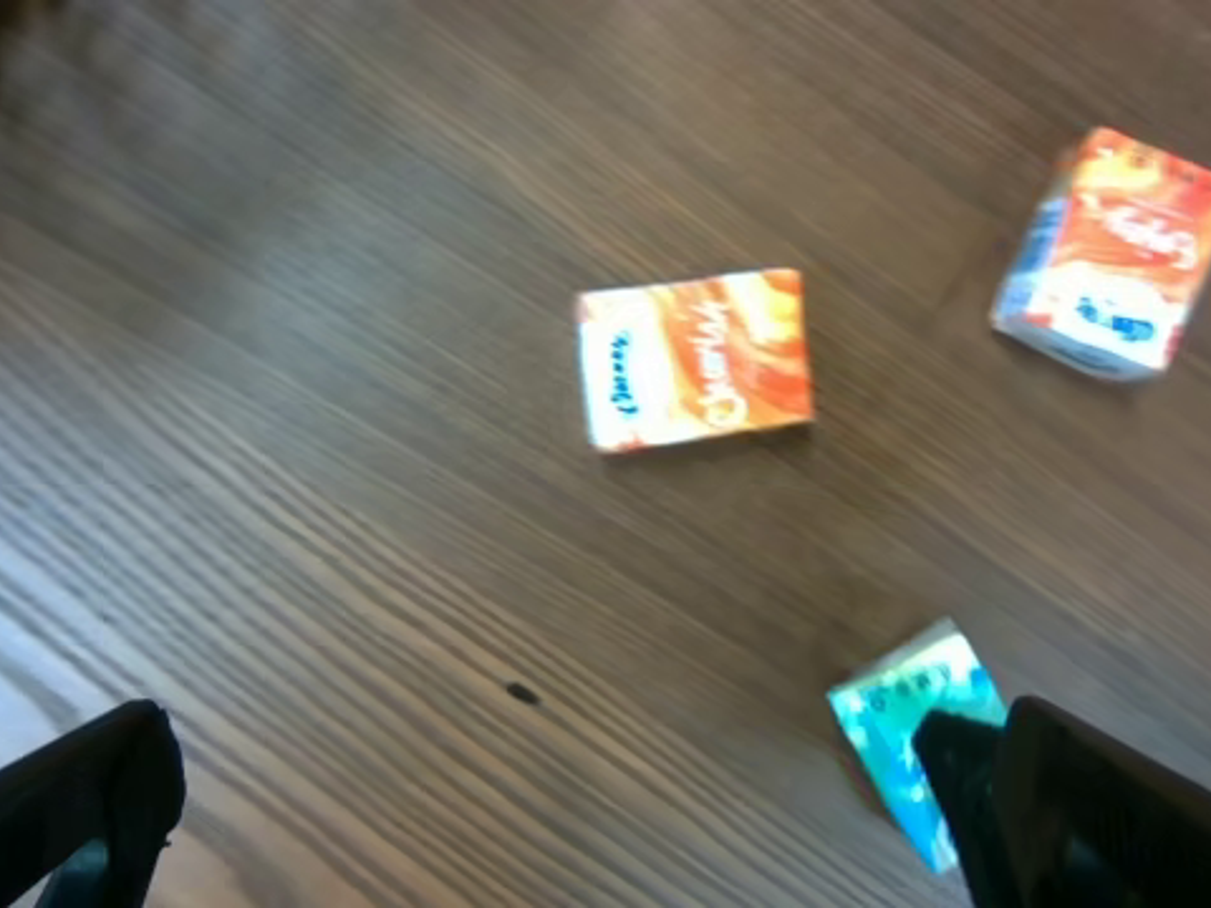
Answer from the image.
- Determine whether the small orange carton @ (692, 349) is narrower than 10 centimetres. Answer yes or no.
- yes
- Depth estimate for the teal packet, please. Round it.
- about 28 centimetres
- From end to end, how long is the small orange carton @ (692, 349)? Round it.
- about 7 centimetres
